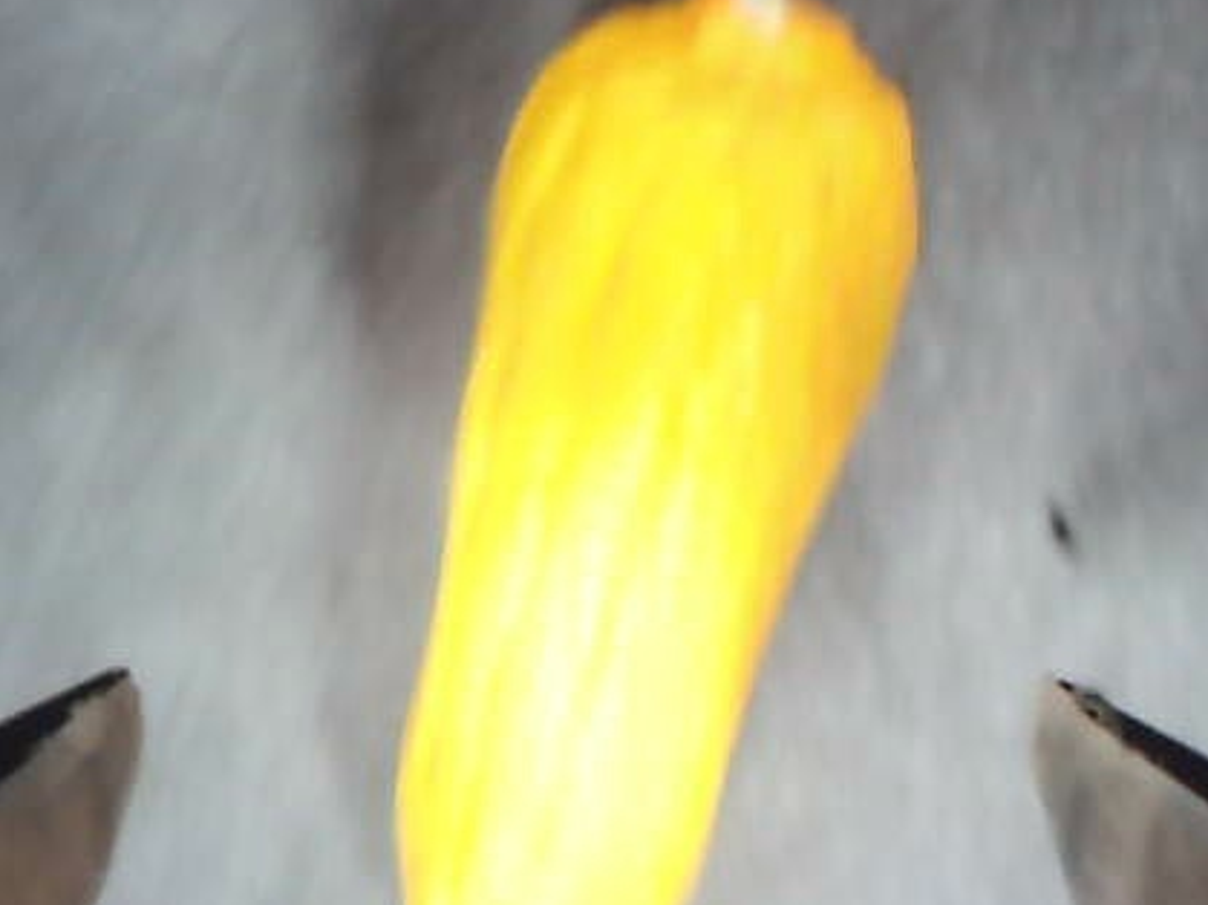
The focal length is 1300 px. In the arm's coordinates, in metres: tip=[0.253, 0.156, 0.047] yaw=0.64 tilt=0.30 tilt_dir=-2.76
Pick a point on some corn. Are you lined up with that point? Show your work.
Corn: at (650, 520)
Where the gripper would land: (612, 708)
Error right in the image ~ 0.004 m
Error up in the image ~ 0.022 m
Image right, in the arm's axes = (cos(yaw), sin(yaw)) = (cos(0.64), sin(0.64)) = (0.802, 0.597)
Image up, in the arm's axes = (-sin(yaw), cos(yaw)) = (-0.597, 0.802)
Move = error right * image right + error up * image up = 0.004 * (0.802, 0.597) + 0.022 * (-0.597, 0.802) = (-0.010, 0.020) m
New position = tip + move = (0.253, 0.156) + (-0.010, 0.020) = (0.243, 0.176) m
Distance to move = sqrt((-0.010)**2 + 0.020**2) = 0.022 m
Lined up (within 0.02 m)? 0.022 >= 0.02, so no
